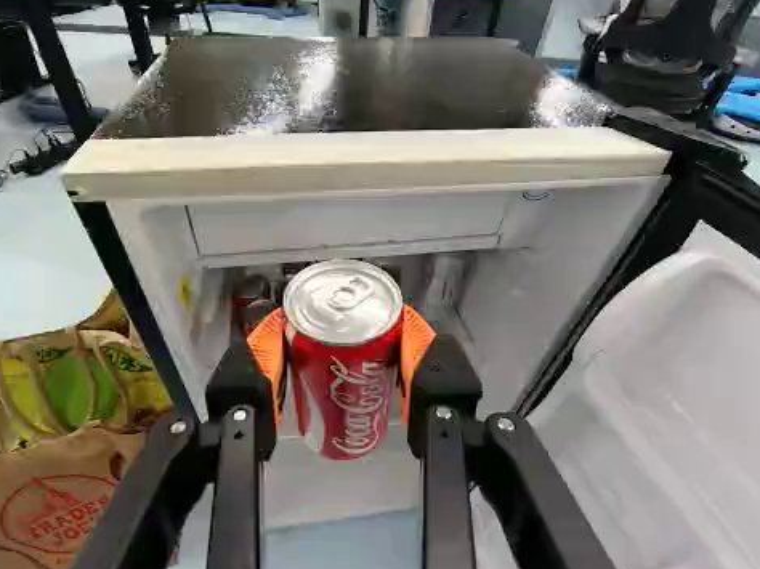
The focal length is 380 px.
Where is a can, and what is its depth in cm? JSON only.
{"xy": [343, 303], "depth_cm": 18.1}
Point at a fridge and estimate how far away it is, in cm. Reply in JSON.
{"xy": [635, 300], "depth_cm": 27.1}
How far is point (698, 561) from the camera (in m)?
0.25
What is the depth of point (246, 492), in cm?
10.2
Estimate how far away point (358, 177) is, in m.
0.26
